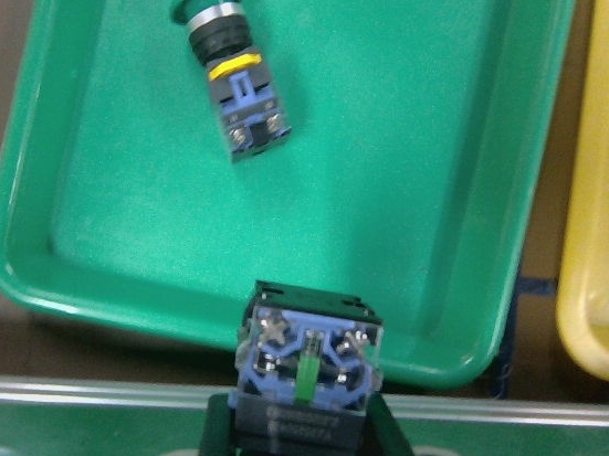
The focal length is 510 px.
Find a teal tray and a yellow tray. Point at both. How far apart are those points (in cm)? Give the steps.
Teal tray: at (416, 80), depth ~ 27.0 cm
Yellow tray: at (583, 299), depth ~ 24.7 cm
Gap across the image ~ 13.5 cm
Depth gap = 27.0 - 24.7 = 2.3 cm
Total distance = sqrt(gap across the image**2 + depth gap**2) = sqrt(13.5**2 + 2.3**2) = 13.7 cm
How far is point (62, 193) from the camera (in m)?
0.26
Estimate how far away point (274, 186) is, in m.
0.27
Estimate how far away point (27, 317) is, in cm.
26.5
